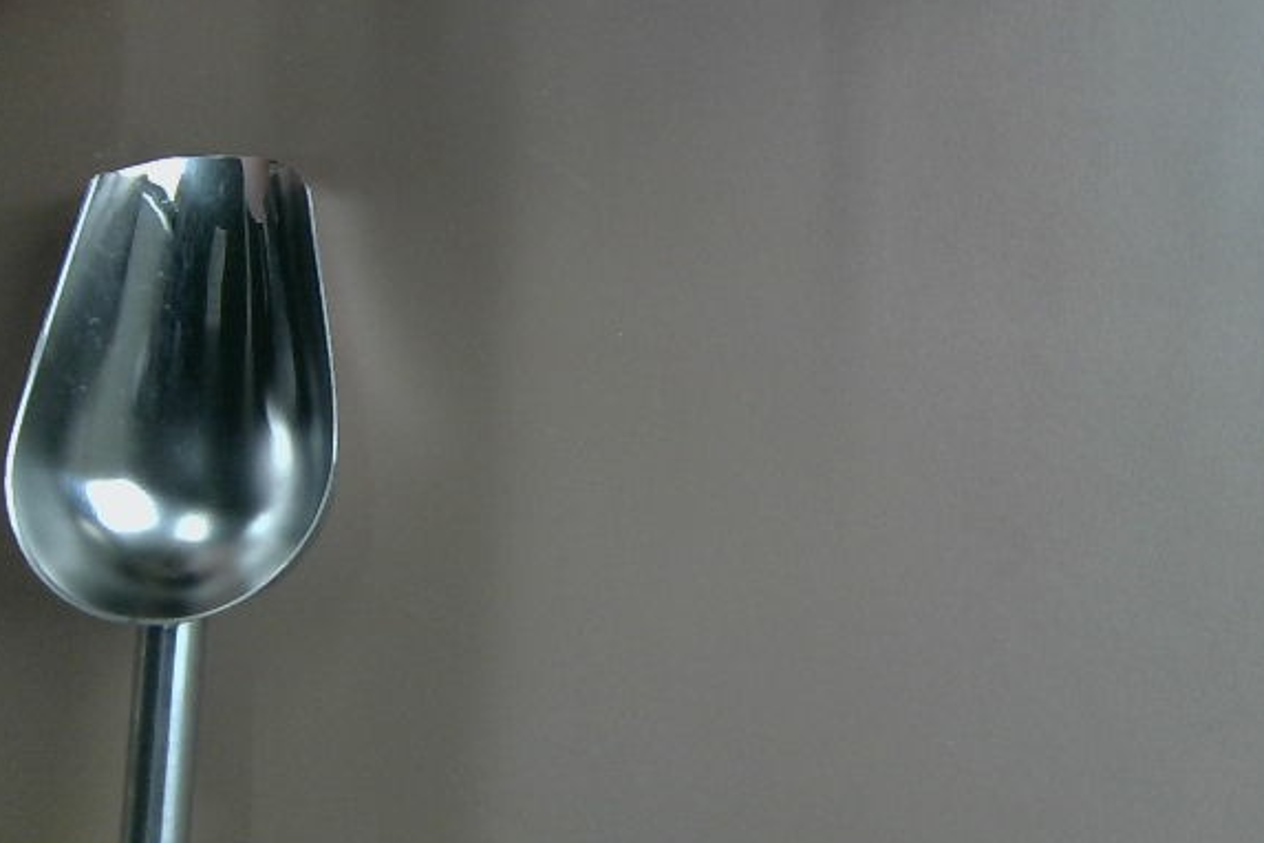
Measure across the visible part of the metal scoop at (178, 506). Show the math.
Real size ≈ 9.2 cm
Opposite edges: (7, 461), (305, 541)
Size in pixels = √((305 - 7)² + (541 - 461)²) = 309 px
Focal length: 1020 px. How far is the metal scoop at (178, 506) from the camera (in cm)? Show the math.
Depth = focal length × real size / size in pixels = 1020 × 9.2 / 309 = 30.4 cm
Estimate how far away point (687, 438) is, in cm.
34.6
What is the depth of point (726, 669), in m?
0.347
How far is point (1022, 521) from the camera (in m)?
0.349
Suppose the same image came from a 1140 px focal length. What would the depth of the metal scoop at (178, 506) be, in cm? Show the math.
Depth = focal length × real size / size in pixels = 1140 × 9.2 / 309 = 33.9 cm
